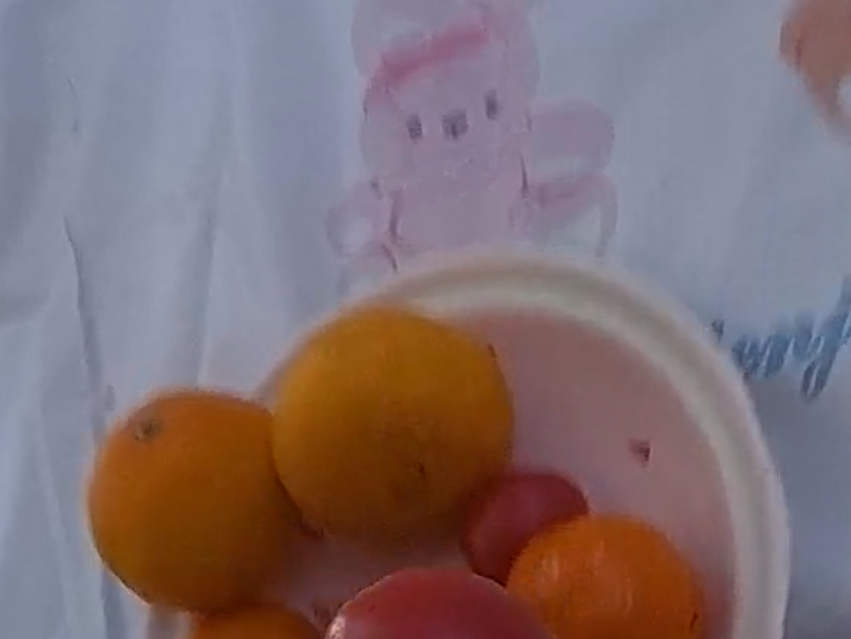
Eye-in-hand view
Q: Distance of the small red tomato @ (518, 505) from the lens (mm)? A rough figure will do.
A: The depth is 219mm.
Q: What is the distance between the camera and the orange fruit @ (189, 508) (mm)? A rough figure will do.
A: Looks like 236mm.
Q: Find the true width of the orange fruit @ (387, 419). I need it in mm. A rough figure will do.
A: Somewhere near 62mm.
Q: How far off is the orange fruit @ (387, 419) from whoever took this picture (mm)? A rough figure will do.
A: That's 220mm.
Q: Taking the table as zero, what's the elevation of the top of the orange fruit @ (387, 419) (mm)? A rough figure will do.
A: It reaches 45mm.
